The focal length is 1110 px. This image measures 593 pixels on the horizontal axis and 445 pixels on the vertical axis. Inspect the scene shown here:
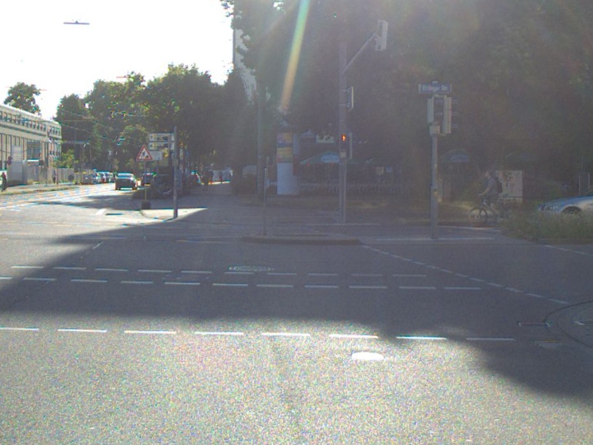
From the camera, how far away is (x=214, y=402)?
7942 mm

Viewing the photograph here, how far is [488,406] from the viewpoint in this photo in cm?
804

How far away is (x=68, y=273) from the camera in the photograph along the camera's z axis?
17354 mm

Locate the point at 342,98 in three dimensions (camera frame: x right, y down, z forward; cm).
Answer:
(169, -435, 4071)

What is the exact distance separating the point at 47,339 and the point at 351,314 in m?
4.01

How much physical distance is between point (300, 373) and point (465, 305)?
564 centimetres

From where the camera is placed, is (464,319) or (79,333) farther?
(464,319)

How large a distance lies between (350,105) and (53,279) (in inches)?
995

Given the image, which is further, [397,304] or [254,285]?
[254,285]

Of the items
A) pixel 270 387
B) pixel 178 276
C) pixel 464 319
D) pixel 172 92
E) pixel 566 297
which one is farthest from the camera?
pixel 172 92

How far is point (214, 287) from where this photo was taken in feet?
52.1

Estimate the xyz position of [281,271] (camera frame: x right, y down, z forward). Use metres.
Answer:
(-0.26, 0.77, 18.62)

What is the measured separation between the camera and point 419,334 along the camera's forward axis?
11689 millimetres

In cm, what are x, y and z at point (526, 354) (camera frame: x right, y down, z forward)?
(214, 117, 1046)

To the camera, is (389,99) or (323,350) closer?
(323,350)

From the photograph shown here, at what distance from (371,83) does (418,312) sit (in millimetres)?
31701

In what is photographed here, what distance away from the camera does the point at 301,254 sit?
2156 centimetres

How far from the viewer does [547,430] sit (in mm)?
7285

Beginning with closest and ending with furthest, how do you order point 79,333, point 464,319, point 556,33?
point 79,333 → point 464,319 → point 556,33

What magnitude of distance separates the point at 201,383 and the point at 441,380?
1.95 metres

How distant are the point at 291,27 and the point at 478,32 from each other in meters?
8.78

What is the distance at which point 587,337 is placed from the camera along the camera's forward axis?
455 inches

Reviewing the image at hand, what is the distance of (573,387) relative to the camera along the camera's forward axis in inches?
350
